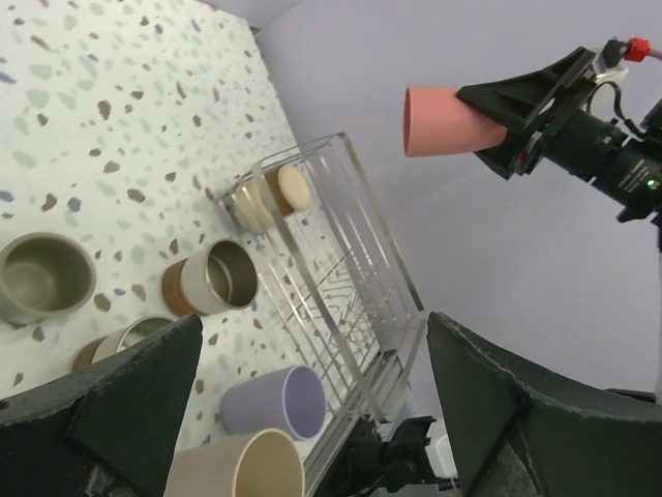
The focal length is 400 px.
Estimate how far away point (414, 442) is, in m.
0.552
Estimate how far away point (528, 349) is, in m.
0.770
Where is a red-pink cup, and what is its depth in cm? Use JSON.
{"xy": [442, 126], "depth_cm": 41.4}
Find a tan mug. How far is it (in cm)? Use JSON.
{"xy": [219, 269], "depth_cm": 47.6}
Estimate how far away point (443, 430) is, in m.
0.557
